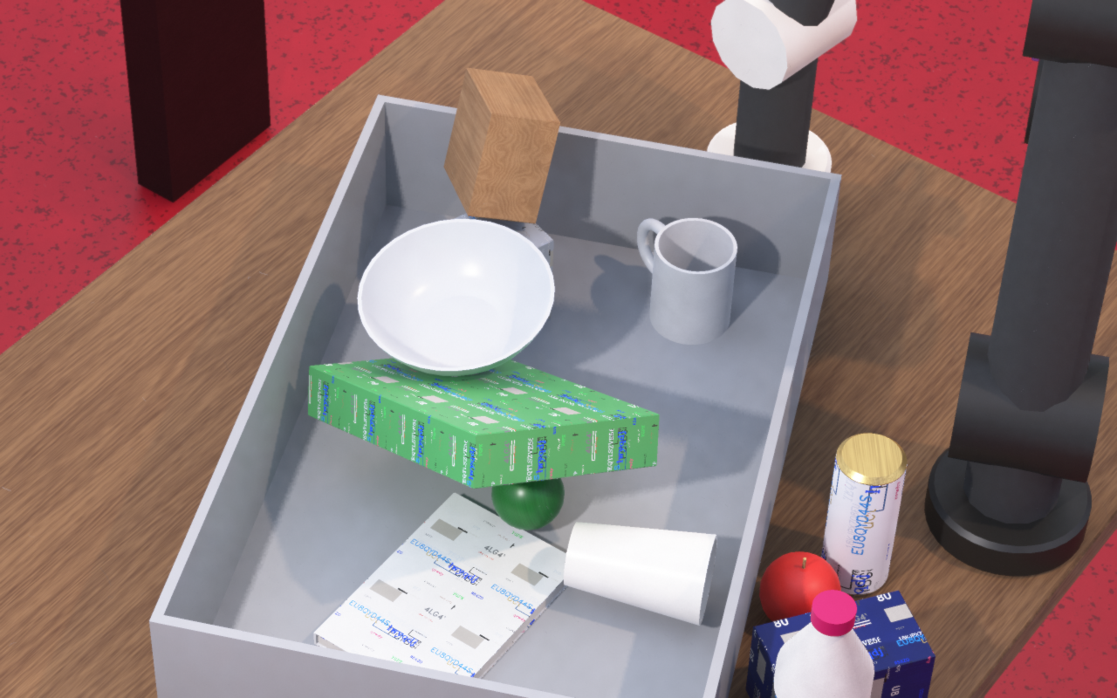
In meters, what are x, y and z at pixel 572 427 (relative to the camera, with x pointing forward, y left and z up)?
(2.079, -0.010, -0.058)

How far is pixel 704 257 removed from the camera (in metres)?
2.395

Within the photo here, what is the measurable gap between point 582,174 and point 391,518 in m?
0.370

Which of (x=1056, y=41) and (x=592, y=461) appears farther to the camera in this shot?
(x=592, y=461)

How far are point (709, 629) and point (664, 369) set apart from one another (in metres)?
0.280

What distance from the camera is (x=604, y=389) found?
2339 millimetres

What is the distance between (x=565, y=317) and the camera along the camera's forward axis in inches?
94.41

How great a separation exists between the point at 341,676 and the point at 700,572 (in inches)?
11.48

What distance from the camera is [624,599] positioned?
2139 mm

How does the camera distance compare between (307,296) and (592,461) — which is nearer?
(592,461)

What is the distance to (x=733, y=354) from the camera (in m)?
2.372

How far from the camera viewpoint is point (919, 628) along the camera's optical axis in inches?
81.65

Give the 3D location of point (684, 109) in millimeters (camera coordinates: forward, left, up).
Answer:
(2602, -116, 220)

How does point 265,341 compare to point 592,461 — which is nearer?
point 592,461

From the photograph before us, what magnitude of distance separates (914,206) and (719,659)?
661 mm

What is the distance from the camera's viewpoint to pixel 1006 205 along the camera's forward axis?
99.25 inches

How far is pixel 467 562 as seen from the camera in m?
2.182

